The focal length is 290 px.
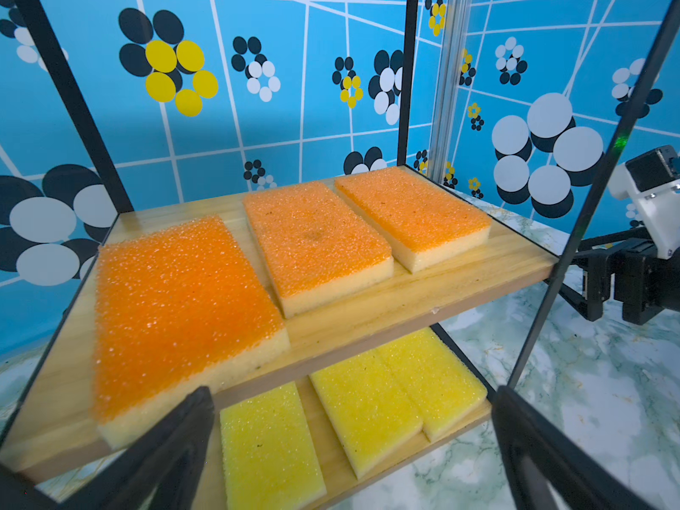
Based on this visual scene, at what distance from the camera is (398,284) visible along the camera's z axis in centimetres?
17.3

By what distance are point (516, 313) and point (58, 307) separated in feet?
2.047

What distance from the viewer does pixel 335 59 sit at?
1.616 feet

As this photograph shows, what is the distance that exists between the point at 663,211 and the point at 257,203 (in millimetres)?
362

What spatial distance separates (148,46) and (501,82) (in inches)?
25.09

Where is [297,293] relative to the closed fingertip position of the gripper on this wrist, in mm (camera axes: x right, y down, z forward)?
(-25, -27, 52)

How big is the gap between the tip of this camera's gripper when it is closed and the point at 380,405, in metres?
0.189

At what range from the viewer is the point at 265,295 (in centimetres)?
14.1

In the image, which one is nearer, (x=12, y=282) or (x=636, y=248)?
(x=636, y=248)

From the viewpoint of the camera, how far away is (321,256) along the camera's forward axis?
6.45 inches

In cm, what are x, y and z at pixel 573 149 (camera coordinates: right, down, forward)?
(45.3, -19.0, 52.5)

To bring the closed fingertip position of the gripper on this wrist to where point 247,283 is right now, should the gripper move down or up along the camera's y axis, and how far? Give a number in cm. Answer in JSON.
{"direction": "up", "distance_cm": 3.2}

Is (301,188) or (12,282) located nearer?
(301,188)

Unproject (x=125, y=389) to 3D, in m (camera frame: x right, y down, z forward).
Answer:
(-0.077, 0.045, 0.109)

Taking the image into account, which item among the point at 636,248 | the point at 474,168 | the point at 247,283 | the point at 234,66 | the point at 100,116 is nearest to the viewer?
the point at 247,283

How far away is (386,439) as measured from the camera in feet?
0.801

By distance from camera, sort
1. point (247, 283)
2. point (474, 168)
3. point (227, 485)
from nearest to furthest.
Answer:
point (247, 283), point (227, 485), point (474, 168)

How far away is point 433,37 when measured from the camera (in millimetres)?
591

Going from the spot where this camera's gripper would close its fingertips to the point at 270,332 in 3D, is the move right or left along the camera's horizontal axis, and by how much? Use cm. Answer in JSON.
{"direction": "left", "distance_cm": 3.3}

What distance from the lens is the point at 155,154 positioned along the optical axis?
40.2 cm

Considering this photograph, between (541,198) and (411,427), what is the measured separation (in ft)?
1.878

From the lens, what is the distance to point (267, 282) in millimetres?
176

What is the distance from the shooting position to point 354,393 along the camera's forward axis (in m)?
0.274

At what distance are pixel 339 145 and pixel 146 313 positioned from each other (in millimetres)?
509

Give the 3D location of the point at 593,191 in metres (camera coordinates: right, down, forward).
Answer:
(0.143, -0.034, 0.154)

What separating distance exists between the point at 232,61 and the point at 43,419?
0.432m
